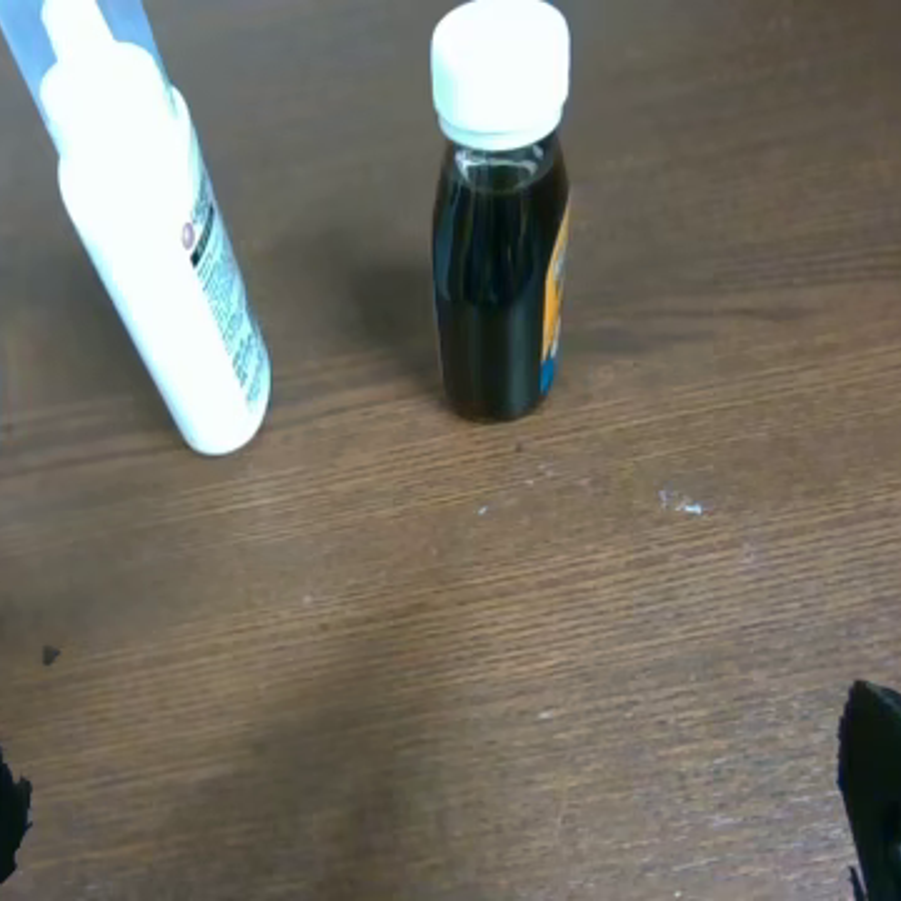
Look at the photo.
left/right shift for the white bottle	left: 6 cm
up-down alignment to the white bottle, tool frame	up: 5 cm
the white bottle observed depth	18 cm
